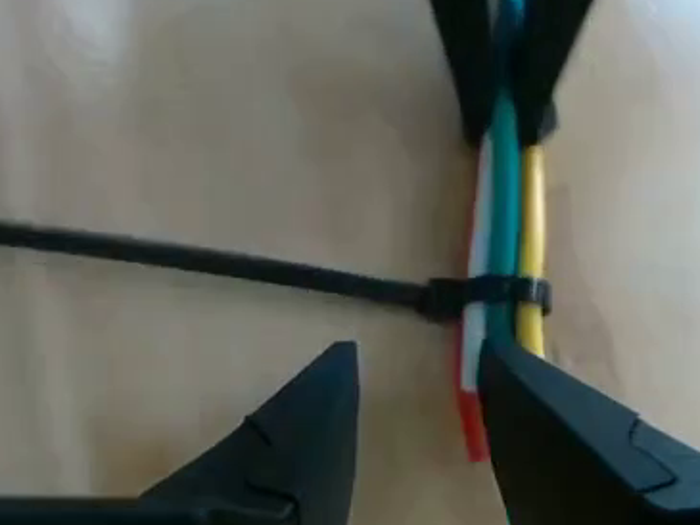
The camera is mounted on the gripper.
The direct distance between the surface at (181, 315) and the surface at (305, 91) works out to 5 centimetres.
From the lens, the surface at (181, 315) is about 12 centimetres away.
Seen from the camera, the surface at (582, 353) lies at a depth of 12 centimetres.
